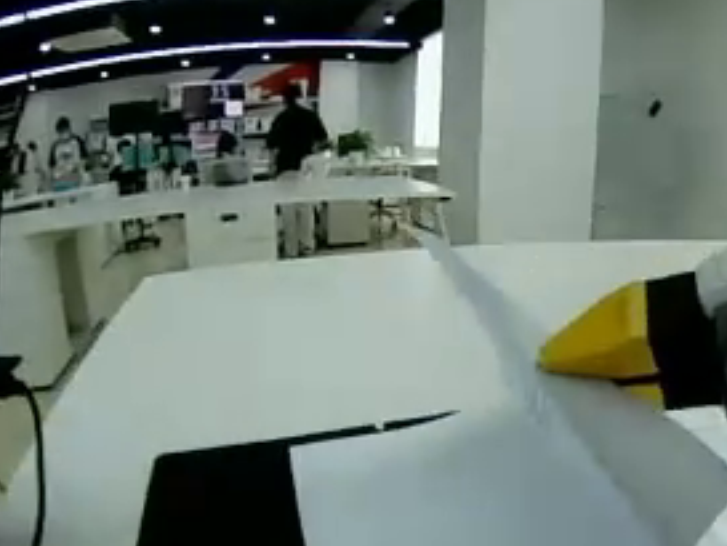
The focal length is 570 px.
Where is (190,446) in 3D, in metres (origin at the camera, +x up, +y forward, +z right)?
(-0.133, 0.429, -0.147)

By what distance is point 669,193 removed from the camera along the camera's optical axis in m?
3.078

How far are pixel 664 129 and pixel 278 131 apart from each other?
2.956 m

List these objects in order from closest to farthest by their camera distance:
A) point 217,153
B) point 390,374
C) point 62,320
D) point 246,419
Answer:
point 246,419, point 390,374, point 62,320, point 217,153

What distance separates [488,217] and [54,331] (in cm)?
233.1

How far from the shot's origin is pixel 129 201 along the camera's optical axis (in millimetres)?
2810

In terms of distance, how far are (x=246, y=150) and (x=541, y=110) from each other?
2.731 metres

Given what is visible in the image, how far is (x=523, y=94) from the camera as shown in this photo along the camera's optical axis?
282.8cm

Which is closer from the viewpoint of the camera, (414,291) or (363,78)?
(414,291)

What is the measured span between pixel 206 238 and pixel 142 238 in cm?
330.3

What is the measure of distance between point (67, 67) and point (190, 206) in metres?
5.128

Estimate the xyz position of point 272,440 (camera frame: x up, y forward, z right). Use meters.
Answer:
(-0.129, 0.430, -0.076)

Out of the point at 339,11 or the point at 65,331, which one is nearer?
the point at 65,331

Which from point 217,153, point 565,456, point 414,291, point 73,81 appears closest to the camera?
point 565,456

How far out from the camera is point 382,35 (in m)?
6.620

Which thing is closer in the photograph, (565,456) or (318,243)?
(565,456)

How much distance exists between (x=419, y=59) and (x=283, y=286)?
6.007m

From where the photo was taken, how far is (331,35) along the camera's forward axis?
661.7cm

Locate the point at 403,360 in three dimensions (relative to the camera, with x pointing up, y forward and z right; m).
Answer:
(-0.091, 0.578, 0.041)

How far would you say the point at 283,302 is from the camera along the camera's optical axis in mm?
814

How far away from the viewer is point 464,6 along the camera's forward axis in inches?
116.11

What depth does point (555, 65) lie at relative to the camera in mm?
2821

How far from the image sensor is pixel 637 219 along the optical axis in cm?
339.1
